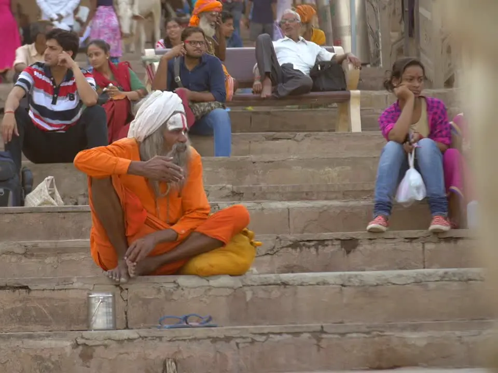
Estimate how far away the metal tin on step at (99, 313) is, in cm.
1039.1
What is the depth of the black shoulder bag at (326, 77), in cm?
1985.9
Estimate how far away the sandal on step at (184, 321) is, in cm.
1033.6
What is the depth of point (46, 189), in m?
13.930
